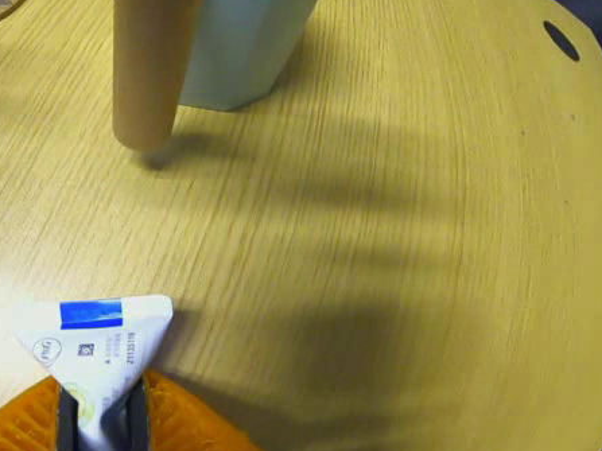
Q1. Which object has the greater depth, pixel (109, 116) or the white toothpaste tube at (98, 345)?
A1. Pixel (109, 116), I'd say.

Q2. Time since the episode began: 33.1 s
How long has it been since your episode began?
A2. 33.1 s

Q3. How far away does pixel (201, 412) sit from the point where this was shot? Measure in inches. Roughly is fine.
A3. It's roughly 4 inches from the lens.

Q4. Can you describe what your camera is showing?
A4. My orange gripper is holding a white item with a blue band and a P&G logo above a yellowish wood-grain table, with a brown cylindrical object and a pale grey-blue object farther back.

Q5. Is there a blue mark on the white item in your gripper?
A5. Yes, there is.

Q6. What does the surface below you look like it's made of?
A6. Wood, or a wood-look laminate

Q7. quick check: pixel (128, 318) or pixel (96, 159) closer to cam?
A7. Pixel (128, 318), I think.

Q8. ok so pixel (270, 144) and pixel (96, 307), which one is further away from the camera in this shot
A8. That's pixel (270, 144).

